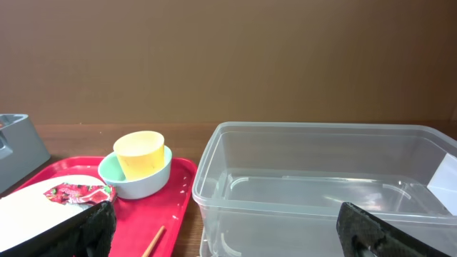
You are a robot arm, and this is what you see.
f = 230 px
* **the yellow cup distance (gripper tips):** 296 mm
* **sideways alignment to the red tray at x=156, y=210:** 106 mm left
* **end effector to the red tray axial:** 189 mm
